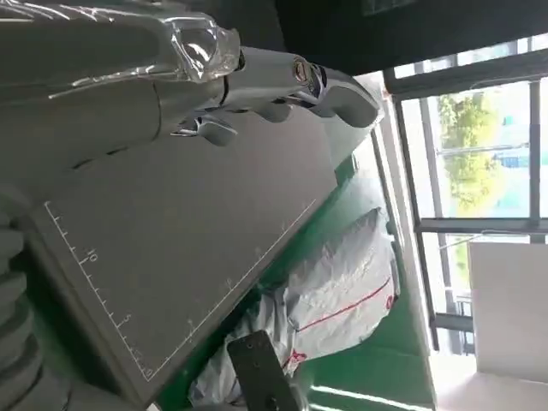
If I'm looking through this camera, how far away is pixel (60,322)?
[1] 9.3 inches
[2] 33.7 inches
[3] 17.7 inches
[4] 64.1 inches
[1]
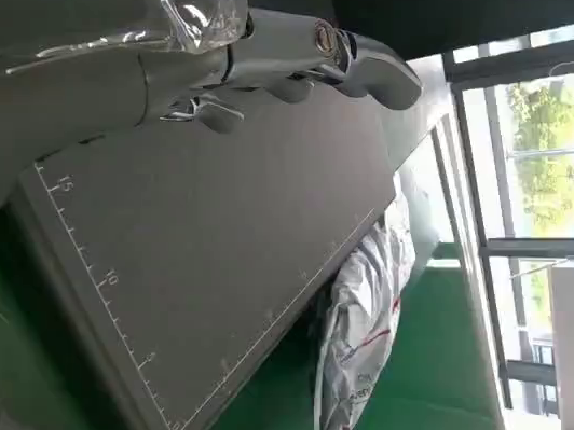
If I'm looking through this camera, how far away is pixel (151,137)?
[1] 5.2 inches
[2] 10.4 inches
[2]
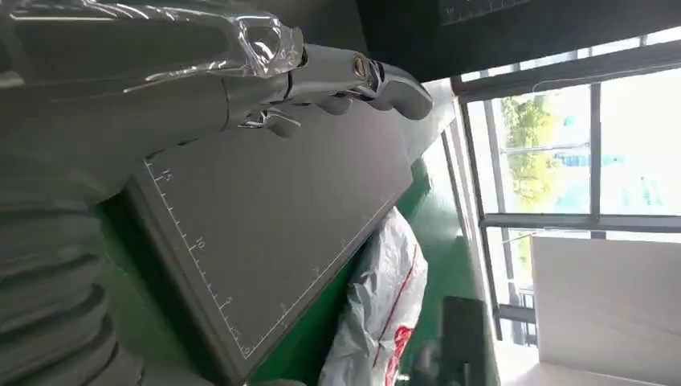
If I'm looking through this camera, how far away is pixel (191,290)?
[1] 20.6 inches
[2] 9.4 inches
[2]
